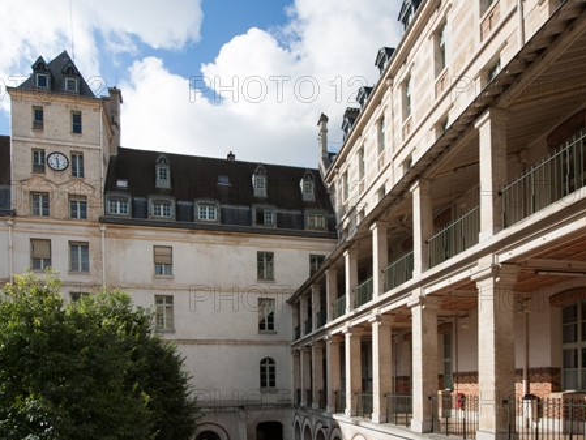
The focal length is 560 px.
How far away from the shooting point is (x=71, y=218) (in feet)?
102

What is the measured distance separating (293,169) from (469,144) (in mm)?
27743

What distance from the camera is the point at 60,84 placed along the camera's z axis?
32431 mm

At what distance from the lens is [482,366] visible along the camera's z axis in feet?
32.8

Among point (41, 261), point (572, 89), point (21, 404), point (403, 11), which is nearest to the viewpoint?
point (572, 89)

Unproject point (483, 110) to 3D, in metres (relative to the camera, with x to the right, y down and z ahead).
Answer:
(3.43, -1.97, 10.00)

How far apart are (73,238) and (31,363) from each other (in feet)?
63.0

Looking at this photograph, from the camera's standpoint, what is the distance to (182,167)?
36.6 meters

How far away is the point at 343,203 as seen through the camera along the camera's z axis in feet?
106

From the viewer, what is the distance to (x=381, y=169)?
2332 cm

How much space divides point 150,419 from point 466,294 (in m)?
9.45

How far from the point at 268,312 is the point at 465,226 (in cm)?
1998

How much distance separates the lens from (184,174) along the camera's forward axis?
3617 centimetres

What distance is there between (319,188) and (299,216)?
9.63 feet

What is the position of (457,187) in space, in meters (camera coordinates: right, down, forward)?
(4.57, -0.91, 15.43)

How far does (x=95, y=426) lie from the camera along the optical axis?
43.0 feet

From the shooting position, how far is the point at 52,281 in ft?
48.7

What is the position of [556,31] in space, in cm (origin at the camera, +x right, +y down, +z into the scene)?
(368, -262, 773)

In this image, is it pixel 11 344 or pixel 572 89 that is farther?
pixel 11 344

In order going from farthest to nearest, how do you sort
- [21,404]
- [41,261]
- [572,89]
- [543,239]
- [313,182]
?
[313,182] > [41,261] > [21,404] > [572,89] > [543,239]

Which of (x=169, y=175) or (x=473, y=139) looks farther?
(x=169, y=175)

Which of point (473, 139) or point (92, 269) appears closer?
point (473, 139)

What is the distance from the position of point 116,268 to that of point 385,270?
65.3 ft
